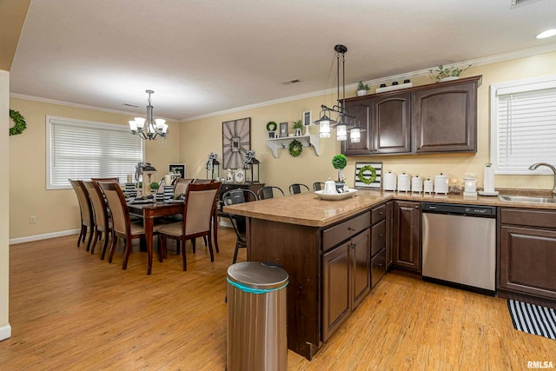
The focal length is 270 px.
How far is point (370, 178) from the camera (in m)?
3.96
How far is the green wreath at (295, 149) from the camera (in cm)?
475.8
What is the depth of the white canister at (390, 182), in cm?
360.9
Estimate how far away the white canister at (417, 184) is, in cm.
341.6
